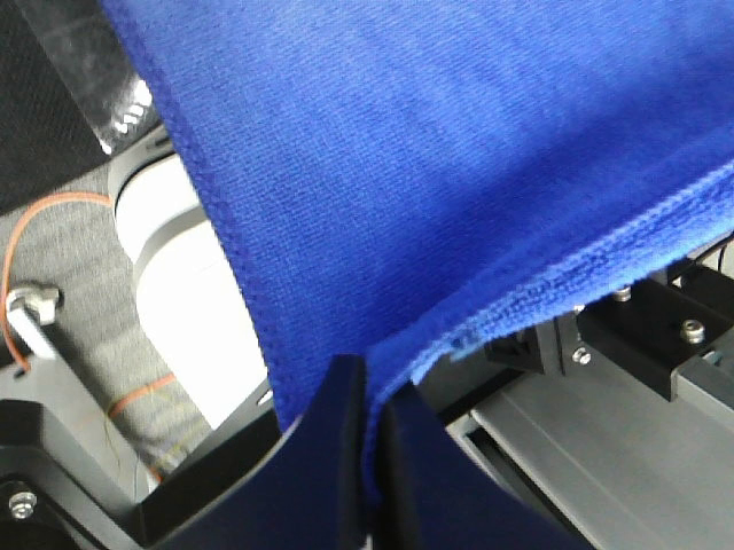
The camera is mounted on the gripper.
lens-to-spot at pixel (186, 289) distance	44.6 cm.
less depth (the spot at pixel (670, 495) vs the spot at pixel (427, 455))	The spot at pixel (427, 455).
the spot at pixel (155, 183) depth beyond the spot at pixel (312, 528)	48.0 cm.
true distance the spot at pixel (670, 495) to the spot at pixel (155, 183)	47.5 cm.
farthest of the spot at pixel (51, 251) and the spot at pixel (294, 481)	The spot at pixel (51, 251).
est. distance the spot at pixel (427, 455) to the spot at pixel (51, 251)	93.8 cm.
